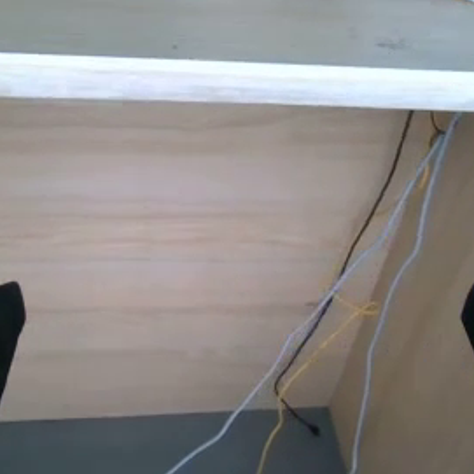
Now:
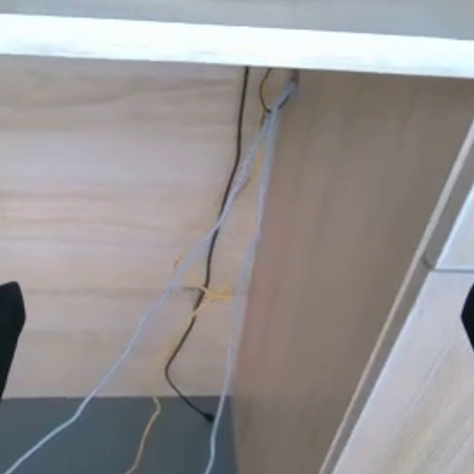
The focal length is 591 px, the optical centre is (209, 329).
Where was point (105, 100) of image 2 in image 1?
[273, 121]
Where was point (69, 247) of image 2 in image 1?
[204, 266]
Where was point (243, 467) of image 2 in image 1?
out of view
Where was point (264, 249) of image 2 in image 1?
[412, 263]
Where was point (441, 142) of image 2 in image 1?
out of view
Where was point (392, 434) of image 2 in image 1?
out of view
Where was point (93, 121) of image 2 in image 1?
[257, 142]
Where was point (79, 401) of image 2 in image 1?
[182, 418]
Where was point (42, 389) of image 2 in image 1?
[145, 408]
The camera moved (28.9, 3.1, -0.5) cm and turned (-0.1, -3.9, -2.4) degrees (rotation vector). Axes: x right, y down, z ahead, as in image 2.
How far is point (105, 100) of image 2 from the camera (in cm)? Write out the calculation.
Same point in image 1: (273, 121)
Lens distortion: small
With the camera's turn undone = (273, 121) rotated by (0.1, 3.9, 2.4) degrees = (323, 121)
Disparity in x = 323 − 105 = 218 px
Pixels from centre = 323 − 209 = 114 px
Depth = (focal length × move right − pixels from centre × move ahead) / disparity = (591 × 28.9 − 114 × (-0.5)) / 218 = (17079.9 − (-57)) / 218 = 17136.9 / 218 = 78.6 cm
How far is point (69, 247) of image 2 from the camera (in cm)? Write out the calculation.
Same point in image 1: (204, 266)
Lens distortion: small
With the camera's turn undone = (204, 266) rotated by (0.1, 3.9, 2.4) degrees = (247, 266)
Disparity in x = 247 − 69 = 178 px
Pixels from centre = 247 − 209 = 38 px
Depth = (focal length × move right − pixels from centre × move ahead) / disparity = (591 × 28.9 − 38 × (-0.5)) / 178 = (17079.9 − (-19)) / 178 = 17098.9 / 178 = 96.1 cm
